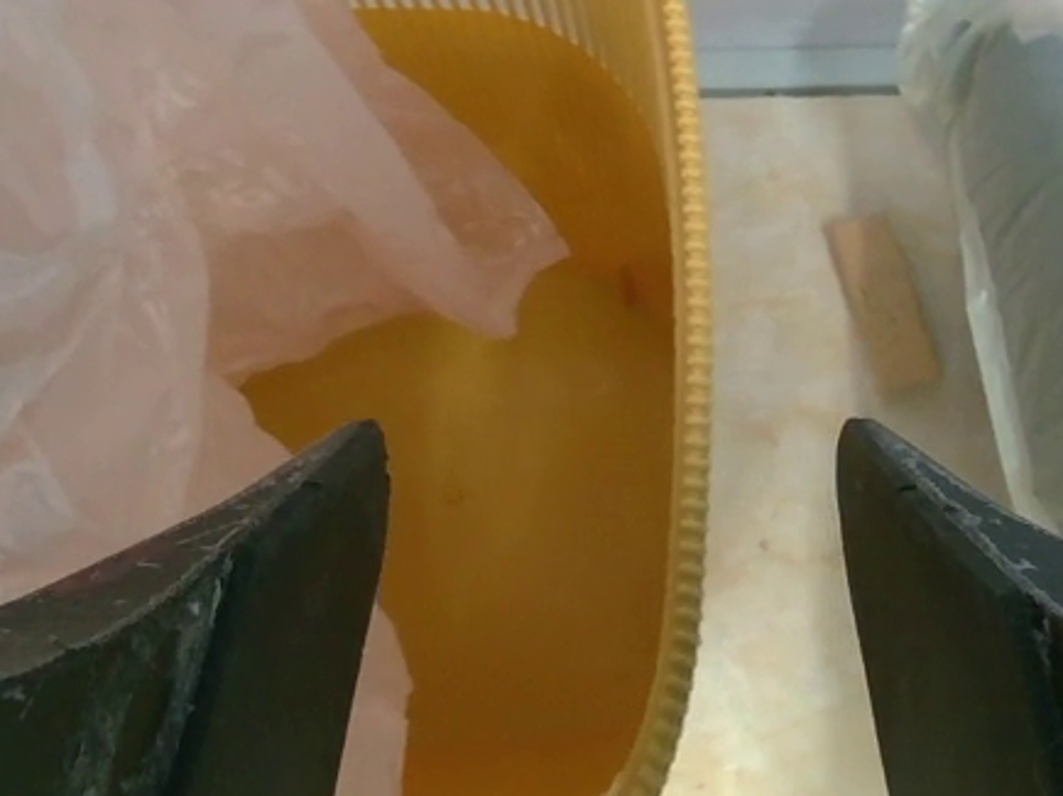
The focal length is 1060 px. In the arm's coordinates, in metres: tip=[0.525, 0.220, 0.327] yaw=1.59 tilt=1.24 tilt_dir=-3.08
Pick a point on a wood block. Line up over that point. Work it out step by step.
Wood block: pixel (882, 302)
Spot straight below the gripper: (715, 607)
Offset right in the picture ≈ 0.075 m
Offset up in the picture ≈ 0.123 m
Picture right, in the arm's axes = (cos(yaw), sin(yaw)) = (cos(1.59), sin(1.59)) = (-0.019, 1.000)
Picture up, in the arm's axes = (-sin(yaw), cos(yaw)) = (-1.000, -0.019)
Move = offset right * picture right + offset up * picture up = 0.075 * (-0.019, 1.000) + 0.123 * (-1.000, -0.019) = (-0.124, 0.073) m
New position = tip + move = (0.525, 0.220) + (-0.124, 0.073) = (0.401, 0.293) m
Distance to move = sqrt((-0.124)^2 + 0.073^2) = 0.144 m
Lined up already (within 0.02 m)? 0.144 >= 0.02, so no
